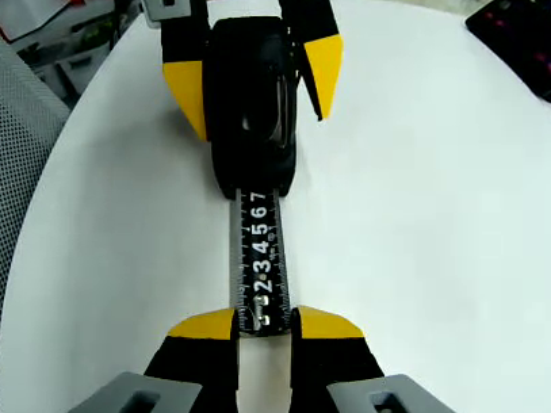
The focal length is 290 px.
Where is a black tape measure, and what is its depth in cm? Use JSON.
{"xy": [264, 309], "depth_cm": 11.3}
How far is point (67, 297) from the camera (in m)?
0.124
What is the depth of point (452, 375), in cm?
9.4
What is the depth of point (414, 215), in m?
0.157
